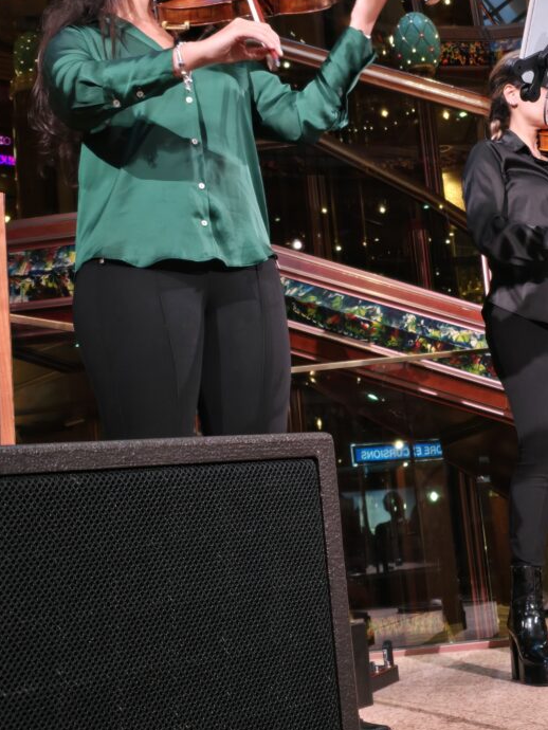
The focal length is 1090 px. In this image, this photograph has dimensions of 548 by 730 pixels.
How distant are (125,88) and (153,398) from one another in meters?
0.49

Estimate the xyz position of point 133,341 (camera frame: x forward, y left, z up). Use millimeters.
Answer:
(1712, 218, 37)

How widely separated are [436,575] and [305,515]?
2334 millimetres

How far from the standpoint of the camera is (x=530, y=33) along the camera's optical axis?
7.15 ft

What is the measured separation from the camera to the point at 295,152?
17.0 ft

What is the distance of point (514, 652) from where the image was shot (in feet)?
8.91

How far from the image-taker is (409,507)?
11.2 feet

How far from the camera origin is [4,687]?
0.91m

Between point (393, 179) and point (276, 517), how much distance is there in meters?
4.79

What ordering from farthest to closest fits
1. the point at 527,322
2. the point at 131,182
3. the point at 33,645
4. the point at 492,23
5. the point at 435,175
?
the point at 492,23, the point at 435,175, the point at 527,322, the point at 131,182, the point at 33,645

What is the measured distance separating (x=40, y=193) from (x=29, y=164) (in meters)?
0.15

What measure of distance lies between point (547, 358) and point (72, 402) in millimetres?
2041

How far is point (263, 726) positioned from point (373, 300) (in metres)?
4.08

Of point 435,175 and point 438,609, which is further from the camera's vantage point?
point 435,175

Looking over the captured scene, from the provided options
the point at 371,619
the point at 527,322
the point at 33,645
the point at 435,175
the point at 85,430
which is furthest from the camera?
the point at 435,175

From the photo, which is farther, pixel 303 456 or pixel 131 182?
pixel 131 182

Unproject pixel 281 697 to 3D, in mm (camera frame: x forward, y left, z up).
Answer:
(1090, -8, -324)

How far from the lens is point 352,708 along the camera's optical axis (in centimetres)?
114

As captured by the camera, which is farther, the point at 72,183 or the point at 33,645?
the point at 72,183

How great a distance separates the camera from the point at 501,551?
339cm

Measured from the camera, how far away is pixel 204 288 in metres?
1.78

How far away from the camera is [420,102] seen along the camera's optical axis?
6.07 meters

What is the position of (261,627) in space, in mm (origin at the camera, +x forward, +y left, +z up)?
(1085, 11, -255)
